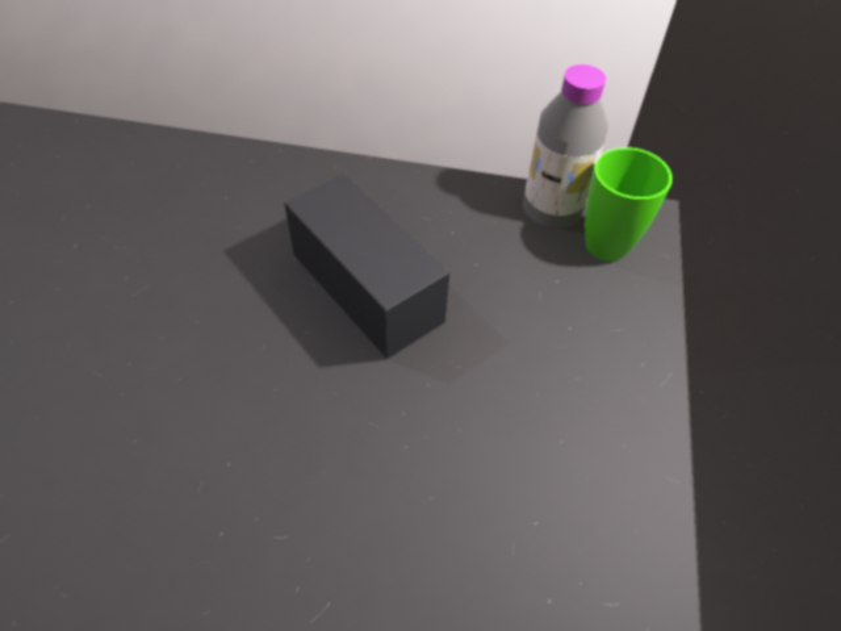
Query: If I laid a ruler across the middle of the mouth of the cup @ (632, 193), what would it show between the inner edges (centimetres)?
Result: 5.4
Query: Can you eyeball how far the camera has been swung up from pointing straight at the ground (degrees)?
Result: 37
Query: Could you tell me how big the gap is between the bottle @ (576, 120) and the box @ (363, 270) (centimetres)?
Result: 13.0
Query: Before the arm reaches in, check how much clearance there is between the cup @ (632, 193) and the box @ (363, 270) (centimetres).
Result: 13.3
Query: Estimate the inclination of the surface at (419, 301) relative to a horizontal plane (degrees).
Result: 90
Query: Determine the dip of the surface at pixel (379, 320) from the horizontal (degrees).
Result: 90
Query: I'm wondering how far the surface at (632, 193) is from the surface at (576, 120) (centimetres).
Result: 8.8
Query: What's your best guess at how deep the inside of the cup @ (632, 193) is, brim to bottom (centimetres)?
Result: 7.4
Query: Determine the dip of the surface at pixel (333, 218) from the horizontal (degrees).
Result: 0
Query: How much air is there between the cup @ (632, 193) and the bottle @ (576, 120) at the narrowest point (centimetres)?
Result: 0.6
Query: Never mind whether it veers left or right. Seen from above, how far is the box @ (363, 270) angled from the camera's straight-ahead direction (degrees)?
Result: 40
